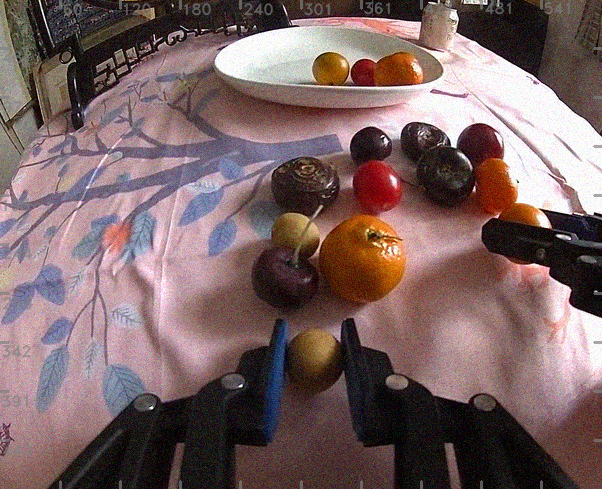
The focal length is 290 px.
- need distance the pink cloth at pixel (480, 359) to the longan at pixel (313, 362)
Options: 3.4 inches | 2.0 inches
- 3.4 inches
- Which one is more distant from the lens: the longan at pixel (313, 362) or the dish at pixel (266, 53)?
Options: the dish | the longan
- the dish
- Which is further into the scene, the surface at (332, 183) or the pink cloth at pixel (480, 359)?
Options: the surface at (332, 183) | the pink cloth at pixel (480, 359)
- the surface at (332, 183)
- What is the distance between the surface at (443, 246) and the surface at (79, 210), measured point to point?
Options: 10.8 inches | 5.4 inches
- 10.8 inches
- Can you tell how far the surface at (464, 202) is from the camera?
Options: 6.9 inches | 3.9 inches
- 6.9 inches
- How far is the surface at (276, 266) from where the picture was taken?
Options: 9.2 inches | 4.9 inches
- 4.9 inches
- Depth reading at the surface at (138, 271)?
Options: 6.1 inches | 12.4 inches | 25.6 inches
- 6.1 inches
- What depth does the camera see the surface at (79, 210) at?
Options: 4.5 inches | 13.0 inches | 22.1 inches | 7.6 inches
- 7.6 inches
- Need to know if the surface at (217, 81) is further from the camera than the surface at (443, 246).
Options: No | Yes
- Yes
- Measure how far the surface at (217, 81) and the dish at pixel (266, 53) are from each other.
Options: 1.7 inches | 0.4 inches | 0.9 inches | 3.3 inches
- 3.3 inches
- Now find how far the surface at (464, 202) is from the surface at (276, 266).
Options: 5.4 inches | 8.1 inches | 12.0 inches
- 5.4 inches
